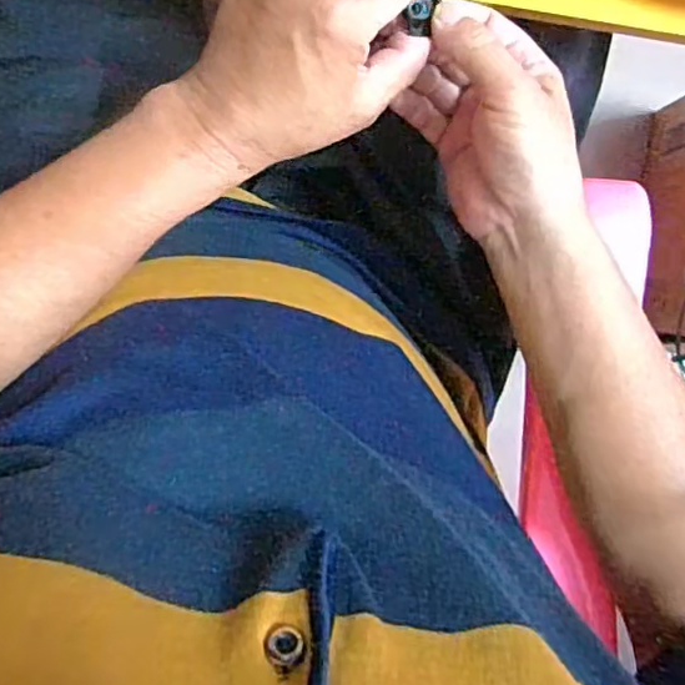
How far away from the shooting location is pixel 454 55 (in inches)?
12.97

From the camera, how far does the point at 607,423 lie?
0.364 metres

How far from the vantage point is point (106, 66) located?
1.438ft

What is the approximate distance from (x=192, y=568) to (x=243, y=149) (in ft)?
0.570

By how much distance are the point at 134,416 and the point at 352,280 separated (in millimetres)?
203

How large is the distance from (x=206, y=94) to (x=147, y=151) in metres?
0.038

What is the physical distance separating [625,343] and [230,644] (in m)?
0.229

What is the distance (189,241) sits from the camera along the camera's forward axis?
450 mm

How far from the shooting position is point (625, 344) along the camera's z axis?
35.4cm

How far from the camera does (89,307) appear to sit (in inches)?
13.33

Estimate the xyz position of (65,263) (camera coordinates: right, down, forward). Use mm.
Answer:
(-127, -38, 319)

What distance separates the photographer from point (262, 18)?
0.287 m

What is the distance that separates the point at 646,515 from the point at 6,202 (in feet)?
1.091

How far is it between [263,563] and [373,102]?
201 mm

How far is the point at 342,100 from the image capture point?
312mm

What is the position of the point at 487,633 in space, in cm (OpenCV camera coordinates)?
(4.3, 8.4, 24.5)

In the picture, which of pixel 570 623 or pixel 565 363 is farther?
pixel 565 363

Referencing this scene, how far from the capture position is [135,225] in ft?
1.053

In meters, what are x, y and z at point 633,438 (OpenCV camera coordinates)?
(0.136, 0.040, 0.360)
